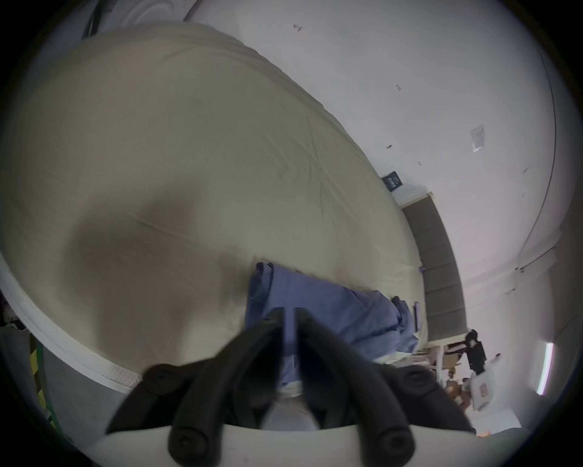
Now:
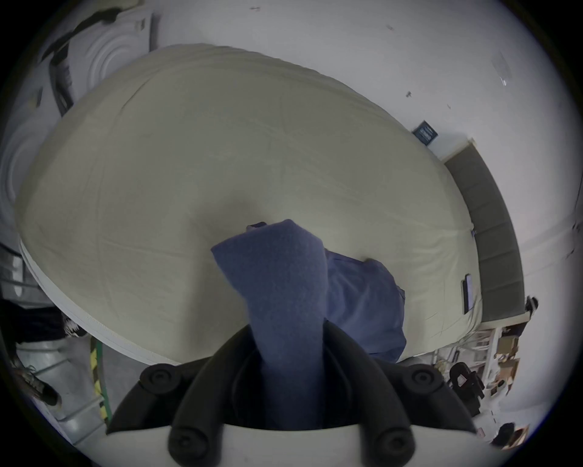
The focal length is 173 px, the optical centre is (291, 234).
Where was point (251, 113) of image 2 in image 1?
[296, 129]
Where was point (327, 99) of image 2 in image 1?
[336, 137]
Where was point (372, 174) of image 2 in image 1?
[367, 213]
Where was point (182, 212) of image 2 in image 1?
[253, 206]
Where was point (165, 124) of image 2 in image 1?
[222, 96]
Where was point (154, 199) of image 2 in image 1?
[217, 177]
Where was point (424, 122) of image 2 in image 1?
[393, 172]
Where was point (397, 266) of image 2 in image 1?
[382, 287]
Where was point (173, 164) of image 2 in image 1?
[238, 146]
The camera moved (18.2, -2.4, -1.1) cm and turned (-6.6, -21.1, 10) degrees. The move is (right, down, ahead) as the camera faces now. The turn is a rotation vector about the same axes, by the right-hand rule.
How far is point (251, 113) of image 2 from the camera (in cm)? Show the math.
Same point in image 1: (296, 129)
Lens distortion: too large to triangulate
Depth by eye ≈ 32.7 cm
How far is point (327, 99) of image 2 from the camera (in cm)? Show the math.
Same point in image 1: (336, 137)
Lens distortion: too large to triangulate
Depth by eye ≈ 48.2 cm
